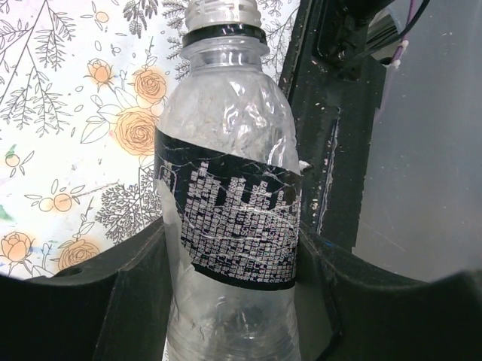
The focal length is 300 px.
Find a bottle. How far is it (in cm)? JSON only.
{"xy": [227, 176], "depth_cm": 8.7}
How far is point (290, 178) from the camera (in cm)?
9.6
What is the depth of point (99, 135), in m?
0.224
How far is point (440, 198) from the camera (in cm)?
40.8
